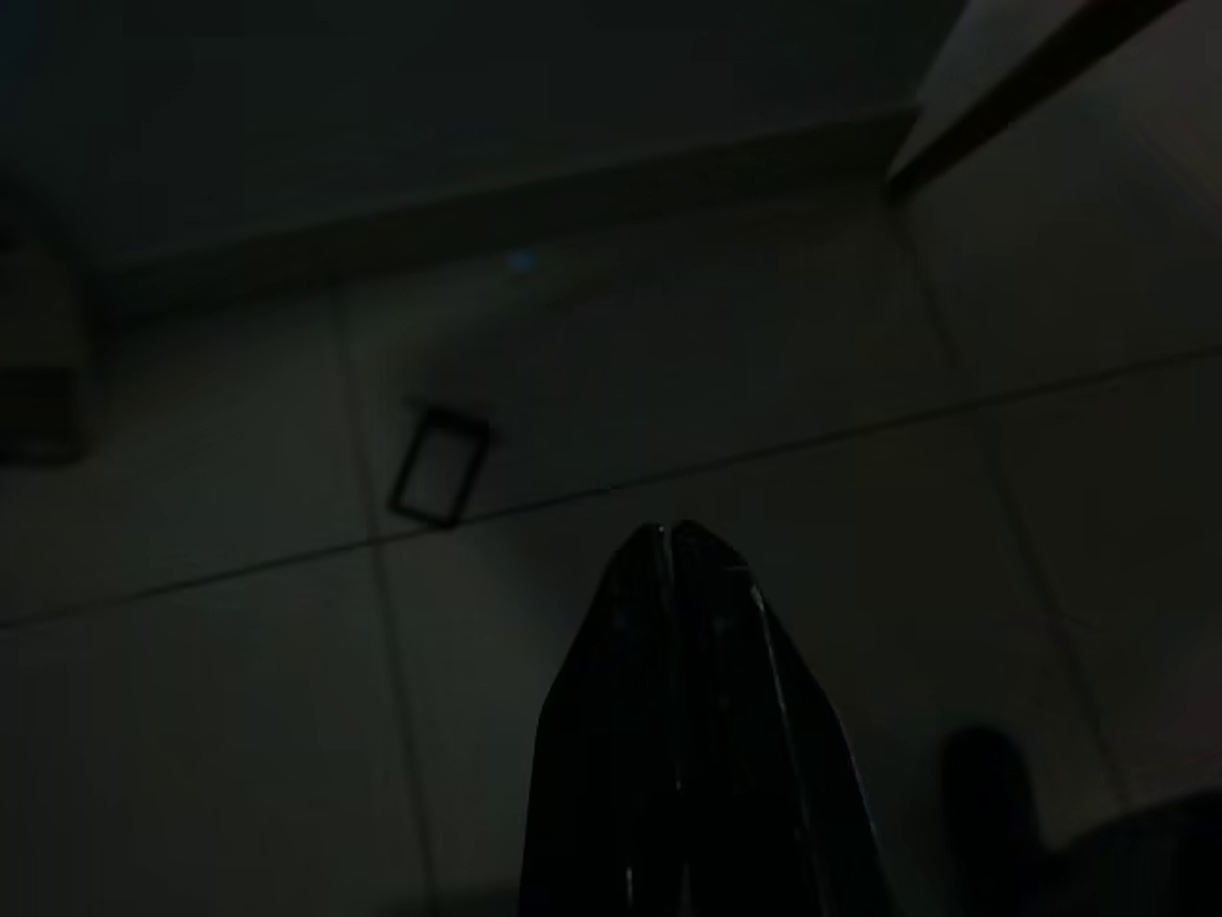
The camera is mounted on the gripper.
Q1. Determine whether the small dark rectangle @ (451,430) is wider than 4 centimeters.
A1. Yes.

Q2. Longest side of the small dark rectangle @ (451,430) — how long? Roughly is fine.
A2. Roughly 11 centimeters.

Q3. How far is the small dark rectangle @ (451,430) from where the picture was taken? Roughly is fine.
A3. Roughly 73 centimeters.

